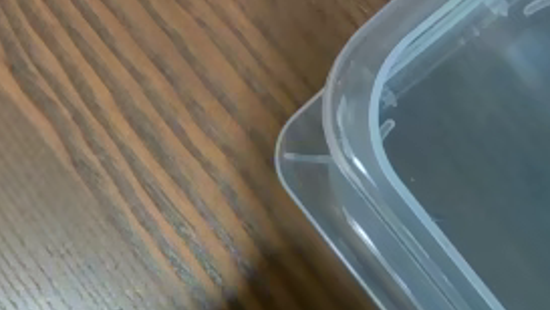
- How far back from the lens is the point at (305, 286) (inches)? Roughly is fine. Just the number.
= 9
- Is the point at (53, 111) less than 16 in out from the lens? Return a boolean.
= True
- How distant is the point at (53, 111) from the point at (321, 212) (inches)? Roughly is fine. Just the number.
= 4
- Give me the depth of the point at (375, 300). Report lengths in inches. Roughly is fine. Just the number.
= 9
